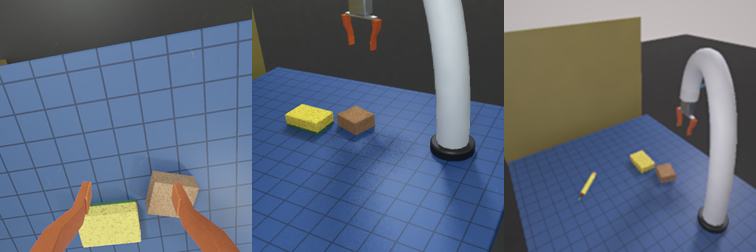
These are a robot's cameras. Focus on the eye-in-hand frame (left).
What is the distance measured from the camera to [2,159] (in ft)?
1.097

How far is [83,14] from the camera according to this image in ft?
2.677

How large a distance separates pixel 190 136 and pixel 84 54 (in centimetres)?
18.4

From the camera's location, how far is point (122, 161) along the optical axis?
33.5 cm

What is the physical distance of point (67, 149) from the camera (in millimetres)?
328

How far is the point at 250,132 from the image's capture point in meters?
0.317

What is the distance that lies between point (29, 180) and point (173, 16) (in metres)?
0.754

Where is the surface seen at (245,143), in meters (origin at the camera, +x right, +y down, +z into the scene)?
(0.175, 0.025, 0.323)

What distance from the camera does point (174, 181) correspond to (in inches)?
12.65

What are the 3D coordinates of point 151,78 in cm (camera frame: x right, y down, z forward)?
(3.3, -6.2, 28.9)

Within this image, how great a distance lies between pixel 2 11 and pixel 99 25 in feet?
1.173

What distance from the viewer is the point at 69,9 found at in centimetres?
81.0

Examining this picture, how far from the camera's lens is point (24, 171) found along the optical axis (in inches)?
13.48

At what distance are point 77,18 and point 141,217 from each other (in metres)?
0.739

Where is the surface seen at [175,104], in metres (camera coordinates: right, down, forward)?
(0.067, -0.029, 0.302)

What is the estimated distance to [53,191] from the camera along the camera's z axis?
0.356m

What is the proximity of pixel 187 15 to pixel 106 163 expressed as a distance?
2.352 feet
